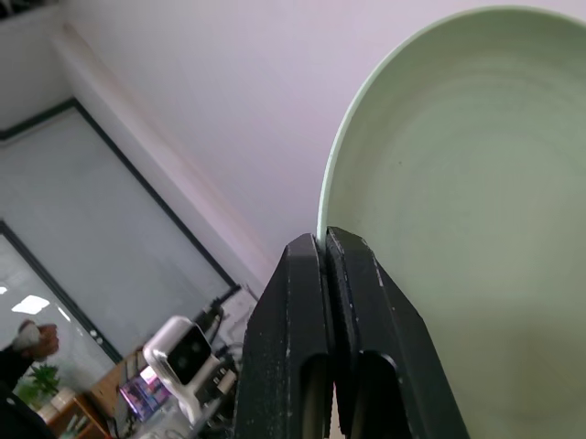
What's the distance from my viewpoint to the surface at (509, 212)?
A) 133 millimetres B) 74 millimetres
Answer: A) 133 millimetres
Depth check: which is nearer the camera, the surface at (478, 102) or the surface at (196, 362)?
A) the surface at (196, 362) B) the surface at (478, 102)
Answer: B) the surface at (478, 102)
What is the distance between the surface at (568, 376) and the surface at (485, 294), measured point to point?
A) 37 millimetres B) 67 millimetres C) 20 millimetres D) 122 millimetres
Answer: A) 37 millimetres
